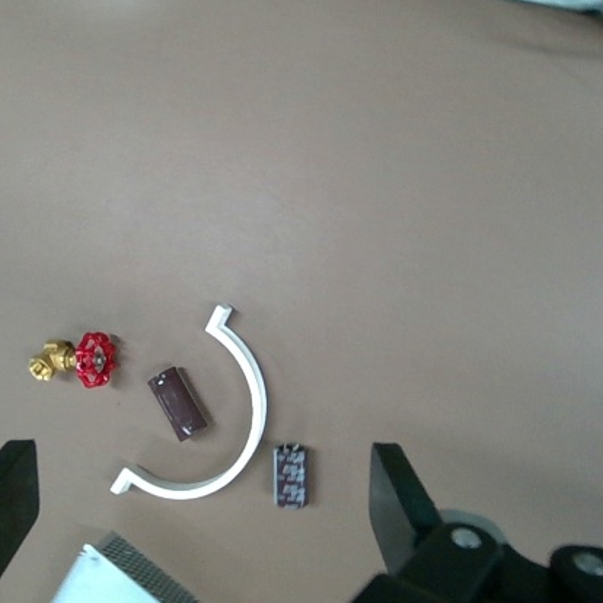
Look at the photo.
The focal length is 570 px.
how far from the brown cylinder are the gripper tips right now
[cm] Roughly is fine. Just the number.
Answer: 35
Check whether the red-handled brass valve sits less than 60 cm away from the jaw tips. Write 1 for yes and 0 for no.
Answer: 1
